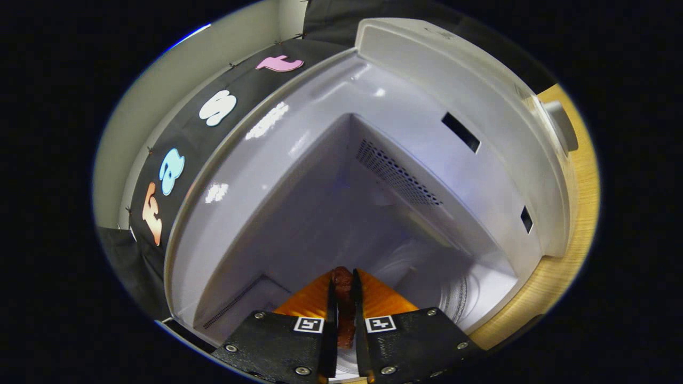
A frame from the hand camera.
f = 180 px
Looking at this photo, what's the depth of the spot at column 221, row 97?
~488 mm
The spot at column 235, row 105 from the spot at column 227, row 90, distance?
~181 mm
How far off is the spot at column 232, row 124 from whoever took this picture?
~471 mm
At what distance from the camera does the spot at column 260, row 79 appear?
~500 mm
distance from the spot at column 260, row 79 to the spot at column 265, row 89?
~117 mm
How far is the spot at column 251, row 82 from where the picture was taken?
~497 mm
